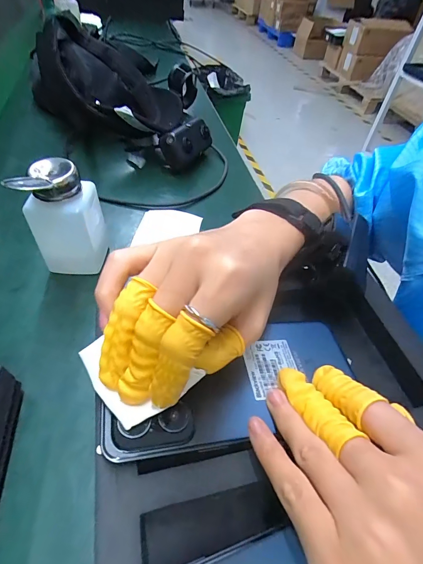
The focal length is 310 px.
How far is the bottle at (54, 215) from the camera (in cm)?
28.7
